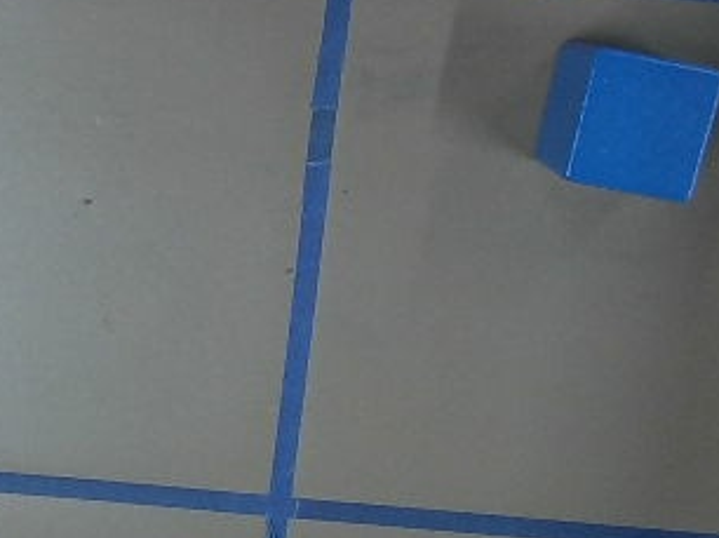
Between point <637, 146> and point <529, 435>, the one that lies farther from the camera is point <529, 435>.
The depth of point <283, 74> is 43.9 centimetres.
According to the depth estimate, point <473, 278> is 46.7 centimetres from the camera.
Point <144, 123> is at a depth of 43.9 centimetres.
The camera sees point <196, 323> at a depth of 46.2 centimetres.
